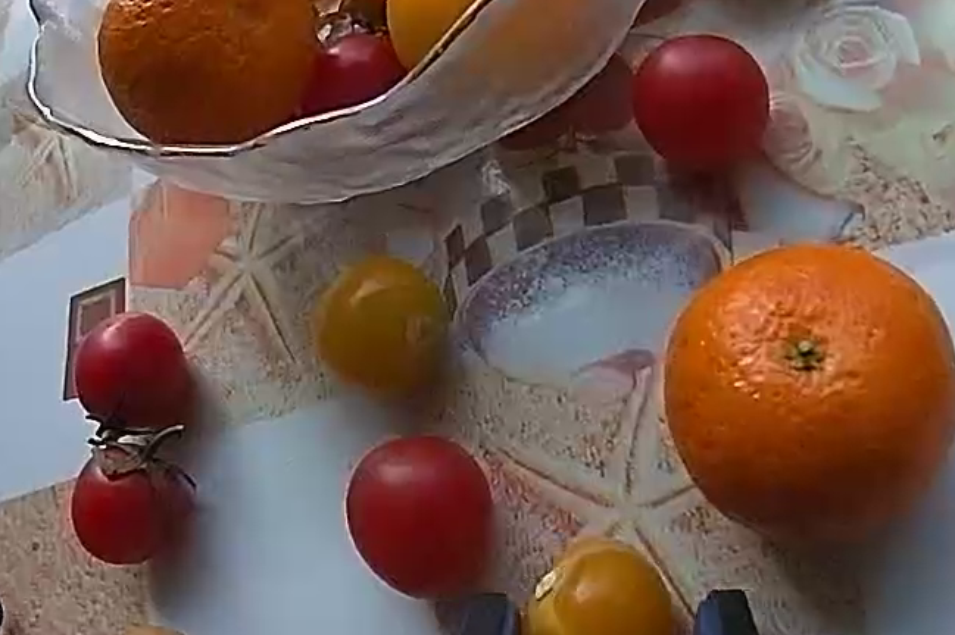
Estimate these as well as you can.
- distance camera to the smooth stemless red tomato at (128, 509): 14.6 cm
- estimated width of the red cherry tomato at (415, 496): 2.2 cm
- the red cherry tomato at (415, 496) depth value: 12.8 cm
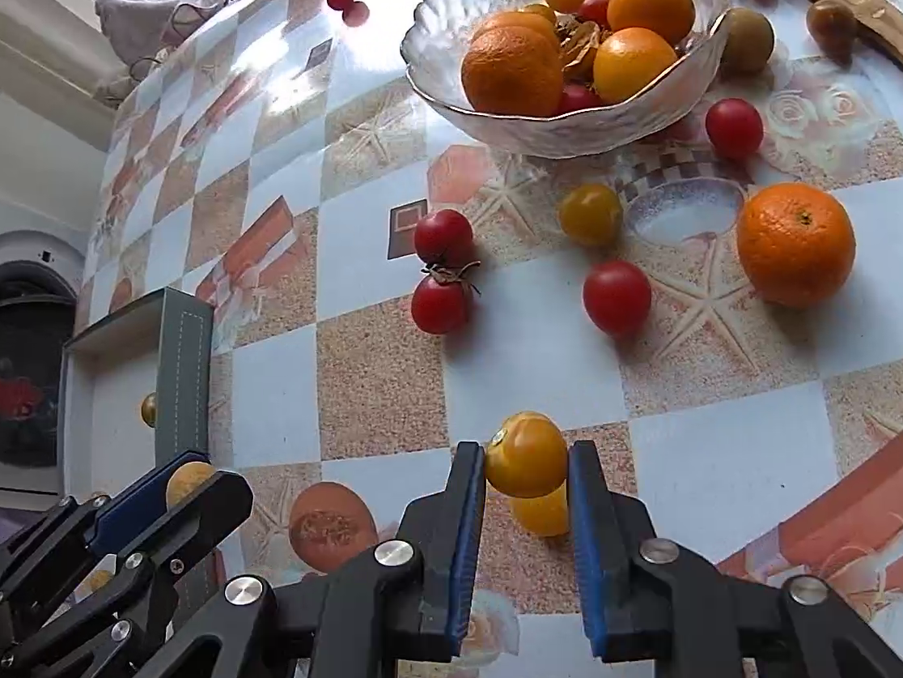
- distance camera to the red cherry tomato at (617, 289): 15.2 cm
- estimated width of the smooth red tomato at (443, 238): 2.3 cm
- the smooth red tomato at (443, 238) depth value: 18.0 cm
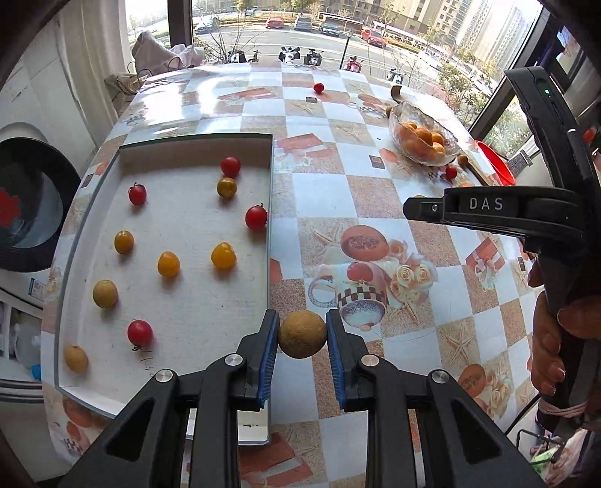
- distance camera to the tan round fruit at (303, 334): 10.6 cm
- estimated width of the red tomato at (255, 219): 2.1 cm
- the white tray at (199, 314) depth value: 17.7 cm
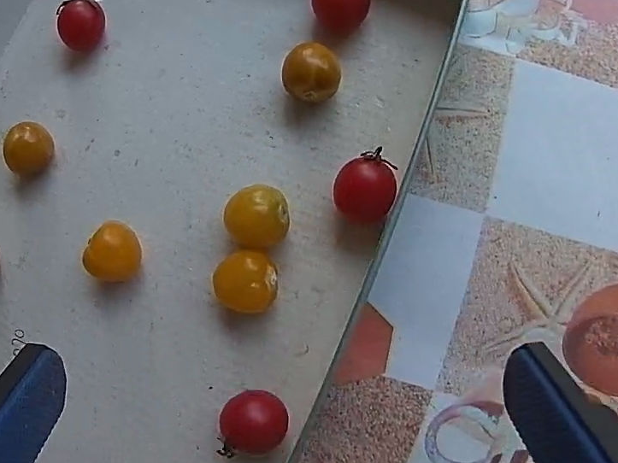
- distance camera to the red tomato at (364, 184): 16.7 cm
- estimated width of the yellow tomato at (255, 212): 2.2 cm
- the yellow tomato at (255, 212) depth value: 17.3 cm
